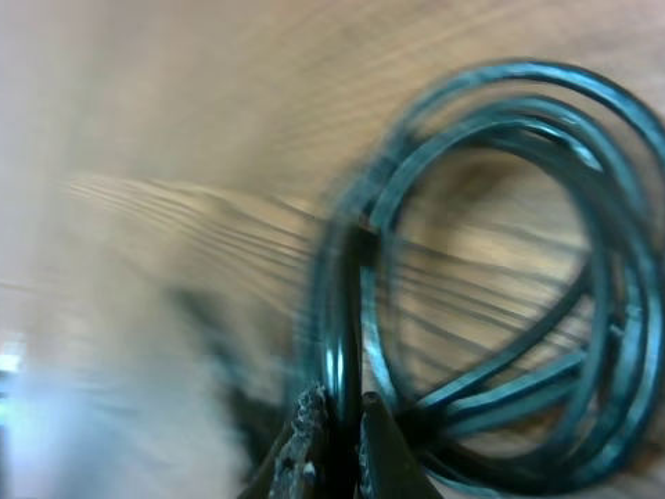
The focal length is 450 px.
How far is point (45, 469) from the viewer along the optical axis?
1.520 ft

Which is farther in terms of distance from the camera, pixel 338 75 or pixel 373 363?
pixel 338 75

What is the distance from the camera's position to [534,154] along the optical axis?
0.385 ft

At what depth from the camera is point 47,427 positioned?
49.4cm

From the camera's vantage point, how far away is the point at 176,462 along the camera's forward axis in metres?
0.252

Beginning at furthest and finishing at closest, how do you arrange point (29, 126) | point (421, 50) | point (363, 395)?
point (29, 126) → point (421, 50) → point (363, 395)

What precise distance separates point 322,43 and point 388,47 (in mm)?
57

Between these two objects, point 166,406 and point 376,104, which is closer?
point 376,104

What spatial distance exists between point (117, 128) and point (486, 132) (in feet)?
1.867

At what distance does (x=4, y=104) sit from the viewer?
2.577 ft

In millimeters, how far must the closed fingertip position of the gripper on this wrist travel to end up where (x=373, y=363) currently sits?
55

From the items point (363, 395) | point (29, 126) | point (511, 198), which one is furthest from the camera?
point (29, 126)

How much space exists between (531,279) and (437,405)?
0.148 ft

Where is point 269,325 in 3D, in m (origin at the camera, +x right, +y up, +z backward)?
(-0.029, -0.035, -0.213)

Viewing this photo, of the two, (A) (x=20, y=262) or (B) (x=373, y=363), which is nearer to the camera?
(B) (x=373, y=363)

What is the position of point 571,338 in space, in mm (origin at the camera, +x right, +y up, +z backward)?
(59, -22, -109)

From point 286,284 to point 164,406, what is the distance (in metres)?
0.136

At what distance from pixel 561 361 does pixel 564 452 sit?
20 millimetres

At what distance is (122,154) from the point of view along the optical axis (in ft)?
1.734

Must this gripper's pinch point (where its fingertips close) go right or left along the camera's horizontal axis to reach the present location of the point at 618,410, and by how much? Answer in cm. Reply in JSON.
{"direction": "right", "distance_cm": 5.6}

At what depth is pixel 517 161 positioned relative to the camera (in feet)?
0.431

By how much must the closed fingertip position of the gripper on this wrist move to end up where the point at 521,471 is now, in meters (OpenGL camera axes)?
(0.041, -0.019, -0.011)

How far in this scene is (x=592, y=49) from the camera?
12.1cm

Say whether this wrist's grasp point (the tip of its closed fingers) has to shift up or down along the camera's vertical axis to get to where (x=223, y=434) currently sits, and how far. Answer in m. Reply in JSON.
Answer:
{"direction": "down", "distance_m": 0.056}

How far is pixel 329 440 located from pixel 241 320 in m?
0.168

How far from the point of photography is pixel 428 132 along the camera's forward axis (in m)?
0.156

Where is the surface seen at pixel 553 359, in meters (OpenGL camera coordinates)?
(0.056, -0.028, -0.110)
